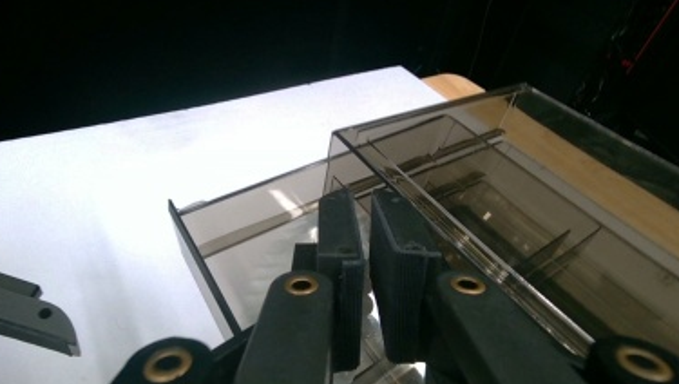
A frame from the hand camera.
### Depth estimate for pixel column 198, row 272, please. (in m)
It's roughly 0.124 m from the lens.

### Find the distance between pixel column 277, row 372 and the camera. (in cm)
Pixel column 277, row 372 sits about 5.1 cm away.

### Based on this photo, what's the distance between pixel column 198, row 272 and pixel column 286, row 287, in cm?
Estimated: 6.6 cm.

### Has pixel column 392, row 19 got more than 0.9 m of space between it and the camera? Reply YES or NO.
YES

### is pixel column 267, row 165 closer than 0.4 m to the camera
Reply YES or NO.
YES

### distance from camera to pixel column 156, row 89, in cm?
Roughly 99.3 cm from the viewpoint.

